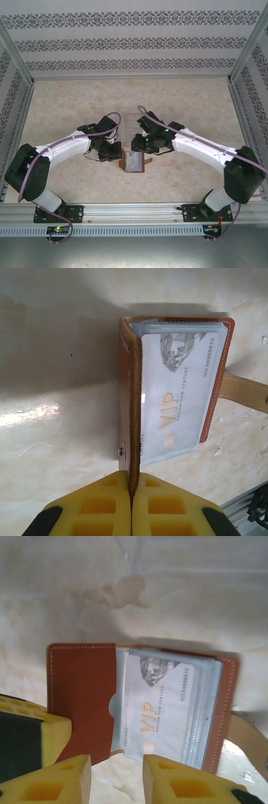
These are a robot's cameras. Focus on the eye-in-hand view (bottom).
**Question:** To grab the credit card at [159, 705], do I steer left or right?
**Answer:** right

**Question:** Going 0.07 meters along the direction the fingers point: short of the credit card at [159, 705] still?
**Answer:** Yes

